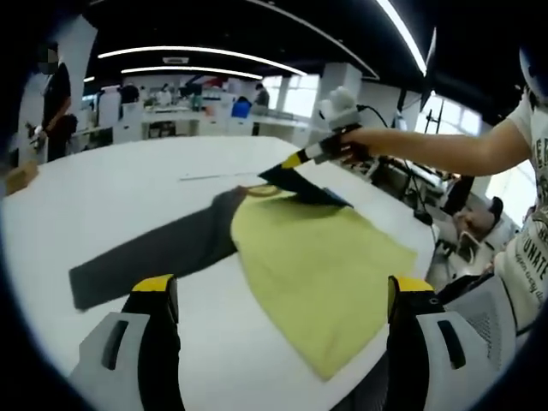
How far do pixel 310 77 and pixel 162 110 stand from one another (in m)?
4.384

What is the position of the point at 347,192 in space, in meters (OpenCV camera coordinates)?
(0.227, -0.033, 0.606)

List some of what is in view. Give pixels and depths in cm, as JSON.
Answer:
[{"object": "white table", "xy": [128, 188], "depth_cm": 35.9}]

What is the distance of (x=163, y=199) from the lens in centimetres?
35.9

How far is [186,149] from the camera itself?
70.8 cm

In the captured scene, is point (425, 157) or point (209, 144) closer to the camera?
point (425, 157)

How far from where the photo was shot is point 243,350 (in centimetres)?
14.7

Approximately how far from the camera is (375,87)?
3.733 meters

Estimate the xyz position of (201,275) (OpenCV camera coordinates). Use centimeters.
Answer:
(-11.4, 10.4, 22.6)

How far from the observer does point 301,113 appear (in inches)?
194.69

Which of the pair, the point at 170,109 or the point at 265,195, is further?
the point at 170,109

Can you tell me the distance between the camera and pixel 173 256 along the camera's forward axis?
0.776ft

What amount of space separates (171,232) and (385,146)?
40.7 centimetres

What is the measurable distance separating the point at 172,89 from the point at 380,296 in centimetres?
659.6

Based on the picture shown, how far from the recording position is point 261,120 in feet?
9.183

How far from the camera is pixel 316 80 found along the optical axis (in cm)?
441.0

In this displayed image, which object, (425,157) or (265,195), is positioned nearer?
(425,157)

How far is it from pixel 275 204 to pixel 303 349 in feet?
1.053
